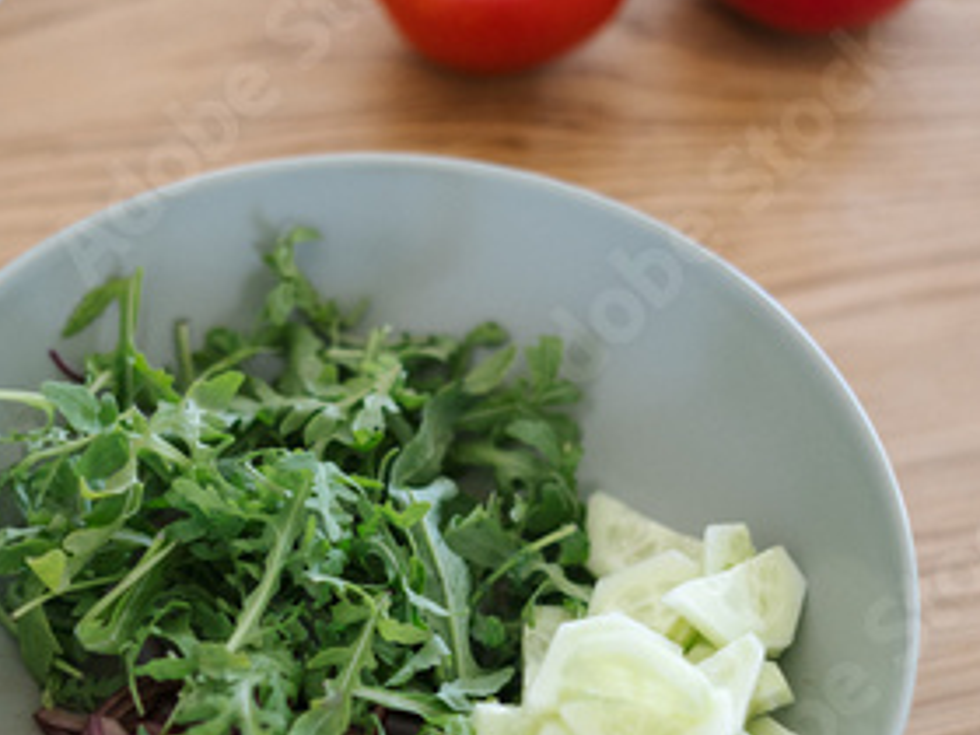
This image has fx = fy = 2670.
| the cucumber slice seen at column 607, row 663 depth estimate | 62.8 centimetres |
